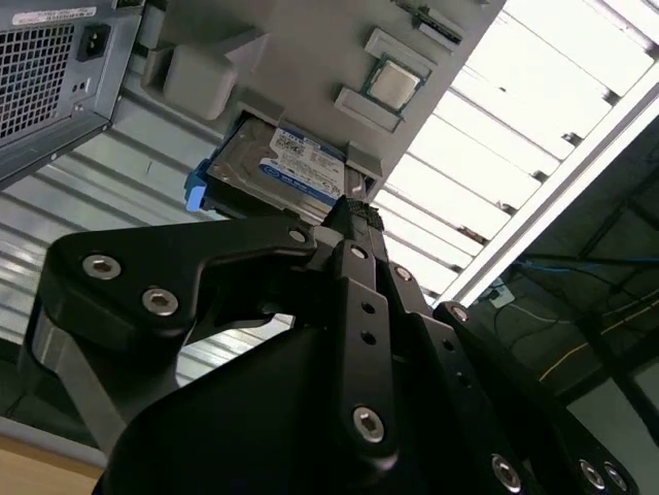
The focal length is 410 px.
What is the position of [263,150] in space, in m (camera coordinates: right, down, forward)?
(-0.042, -0.063, 0.269)

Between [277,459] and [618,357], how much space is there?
5.538ft

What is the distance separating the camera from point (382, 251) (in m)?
0.137

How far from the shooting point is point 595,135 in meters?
0.348

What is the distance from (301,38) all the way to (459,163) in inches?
6.79

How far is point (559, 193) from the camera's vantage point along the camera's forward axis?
0.378 m

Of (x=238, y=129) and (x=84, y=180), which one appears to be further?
(x=84, y=180)

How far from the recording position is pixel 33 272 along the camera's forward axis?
0.456 meters

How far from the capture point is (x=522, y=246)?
40.9cm

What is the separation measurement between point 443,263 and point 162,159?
29.6 centimetres

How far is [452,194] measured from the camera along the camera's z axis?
1.262ft

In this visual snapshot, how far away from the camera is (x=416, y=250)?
421 mm

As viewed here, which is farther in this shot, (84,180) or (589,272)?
(589,272)

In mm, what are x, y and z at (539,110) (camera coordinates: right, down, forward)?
(178, -113, 341)

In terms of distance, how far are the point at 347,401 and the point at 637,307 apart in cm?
177.1

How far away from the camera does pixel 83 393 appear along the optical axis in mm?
68

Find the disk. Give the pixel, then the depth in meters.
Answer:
[293,166], 0.272 meters

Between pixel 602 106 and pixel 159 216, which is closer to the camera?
pixel 602 106

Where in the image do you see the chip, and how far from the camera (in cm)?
(393,85), 31.7 cm
